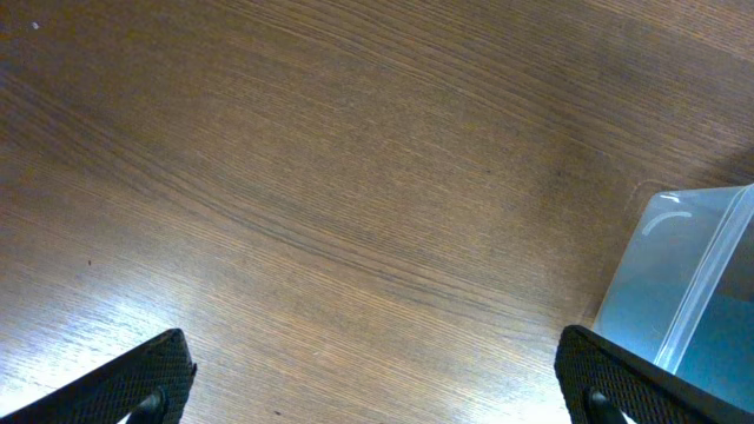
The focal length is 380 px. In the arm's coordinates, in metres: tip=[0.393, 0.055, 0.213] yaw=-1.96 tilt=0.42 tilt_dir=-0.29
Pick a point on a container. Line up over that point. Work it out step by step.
Container: pixel (676, 311)
Going straight down, the gripper lands at: (386, 242)
Gap right in the picture ≈ 0.162 m
Gap up in the picture ≈ -0.023 m
Picture right, in the arm's axes = (cos(yaw), sin(yaw)) = (cos(-1.96), sin(-1.96)) = (-0.379, -0.925)
Picture up, in the arm's axes = (-sin(yaw), cos(yaw)) = (0.925, -0.379)
Move = gap right * picture right + gap up * picture up = 0.162 * (-0.379, -0.925) + (-0.023) * (0.925, -0.379) = (-0.083, -0.141) m
New position = tip + move = (0.393, 0.055) + (-0.083, -0.141) = (0.310, -0.086) m
Length of the move = sqrt((-0.083)^2 + (-0.141)^2) = 0.164 m
Lined up already (within 0.02 m)? 0.164 >= 0.02, so no
